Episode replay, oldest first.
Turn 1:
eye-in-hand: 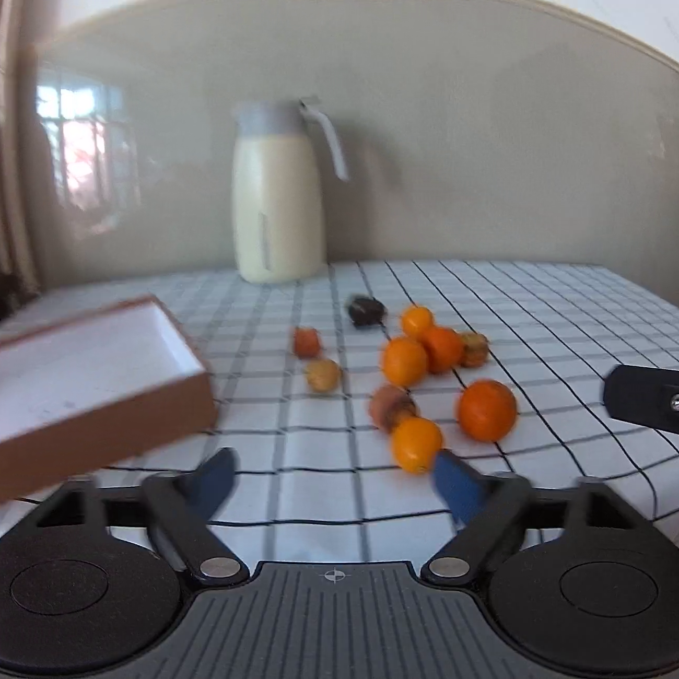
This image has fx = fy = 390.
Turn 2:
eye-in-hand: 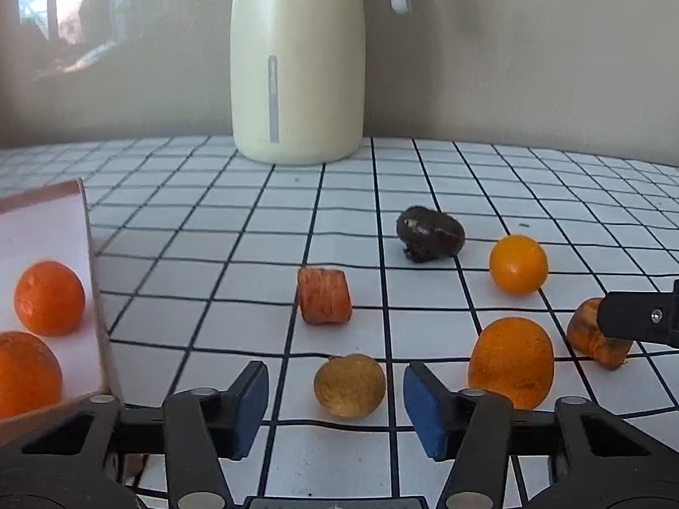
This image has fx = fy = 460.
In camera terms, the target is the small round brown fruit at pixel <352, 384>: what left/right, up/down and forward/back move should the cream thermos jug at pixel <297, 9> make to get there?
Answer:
right 39 mm, down 265 mm, back 188 mm
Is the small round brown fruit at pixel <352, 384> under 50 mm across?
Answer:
yes
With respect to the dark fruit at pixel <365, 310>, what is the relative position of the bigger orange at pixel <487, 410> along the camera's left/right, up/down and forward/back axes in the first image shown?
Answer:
right 64 mm, down 83 mm, back 168 mm
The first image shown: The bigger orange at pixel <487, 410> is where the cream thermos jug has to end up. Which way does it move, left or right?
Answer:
right
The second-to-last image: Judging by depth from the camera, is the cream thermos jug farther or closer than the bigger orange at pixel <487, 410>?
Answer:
farther
